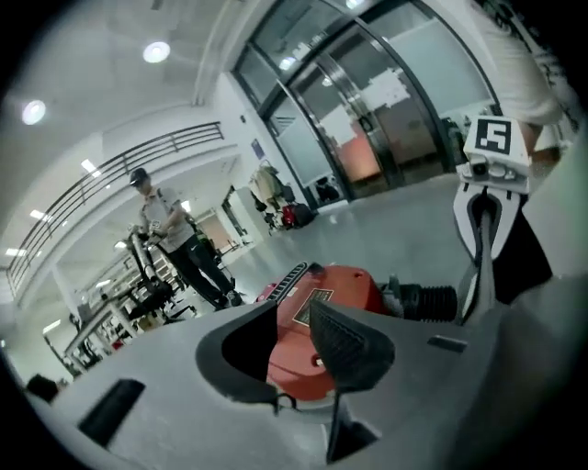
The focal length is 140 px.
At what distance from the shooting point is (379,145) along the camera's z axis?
1.634 metres

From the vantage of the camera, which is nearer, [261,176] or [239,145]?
[261,176]

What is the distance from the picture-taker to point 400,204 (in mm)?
1317

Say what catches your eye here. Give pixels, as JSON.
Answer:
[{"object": "corrugated hose stub", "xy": [428, 301]}]

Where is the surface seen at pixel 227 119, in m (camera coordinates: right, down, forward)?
(-1.806, -3.118, 2.912)

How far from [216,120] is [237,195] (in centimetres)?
249.6

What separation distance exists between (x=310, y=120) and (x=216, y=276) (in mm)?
2759

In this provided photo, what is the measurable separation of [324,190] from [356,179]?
726 mm

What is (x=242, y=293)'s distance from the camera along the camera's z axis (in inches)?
53.62

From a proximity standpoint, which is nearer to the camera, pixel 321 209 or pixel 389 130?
pixel 389 130

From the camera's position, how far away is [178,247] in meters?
1.025

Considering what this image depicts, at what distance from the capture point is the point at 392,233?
3.138 ft

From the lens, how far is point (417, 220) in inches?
35.11

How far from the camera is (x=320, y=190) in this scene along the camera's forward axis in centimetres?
283.7

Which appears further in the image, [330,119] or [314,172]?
[314,172]

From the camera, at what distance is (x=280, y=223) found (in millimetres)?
3186

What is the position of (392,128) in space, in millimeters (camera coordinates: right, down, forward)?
(1359, -1466, 1382)

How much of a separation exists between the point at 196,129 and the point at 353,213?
178.43 inches
